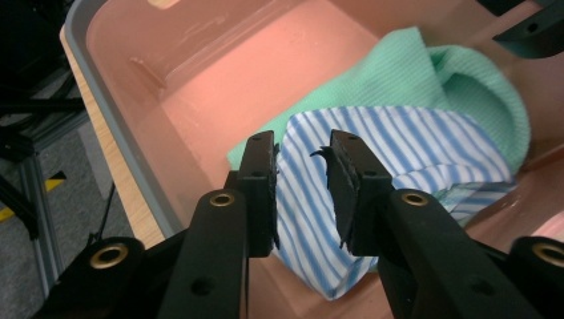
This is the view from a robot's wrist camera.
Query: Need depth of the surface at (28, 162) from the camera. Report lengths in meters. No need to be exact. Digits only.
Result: 1.12
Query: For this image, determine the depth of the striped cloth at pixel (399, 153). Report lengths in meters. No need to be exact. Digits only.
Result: 0.17
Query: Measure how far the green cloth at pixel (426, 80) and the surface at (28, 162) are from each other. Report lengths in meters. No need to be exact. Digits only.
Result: 1.43
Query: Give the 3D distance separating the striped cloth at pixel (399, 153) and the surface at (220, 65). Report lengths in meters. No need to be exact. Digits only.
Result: 0.17
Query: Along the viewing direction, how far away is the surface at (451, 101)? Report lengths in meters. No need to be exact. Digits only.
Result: 0.18
